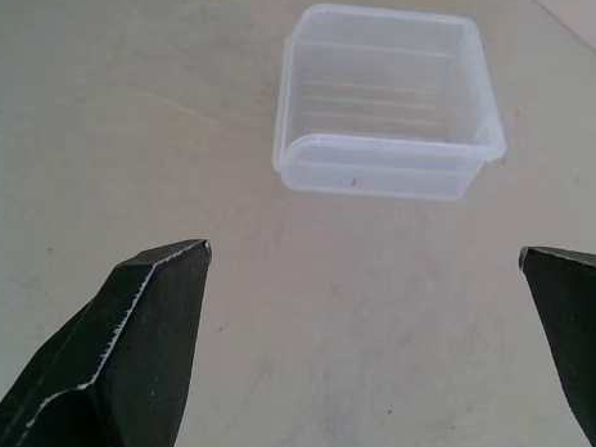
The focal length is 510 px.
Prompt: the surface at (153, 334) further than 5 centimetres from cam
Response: yes

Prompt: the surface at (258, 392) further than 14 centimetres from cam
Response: yes

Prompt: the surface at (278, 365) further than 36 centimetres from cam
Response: no

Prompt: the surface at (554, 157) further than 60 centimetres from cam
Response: no

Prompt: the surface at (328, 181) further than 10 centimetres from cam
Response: yes

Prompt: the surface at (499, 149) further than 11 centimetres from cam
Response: yes

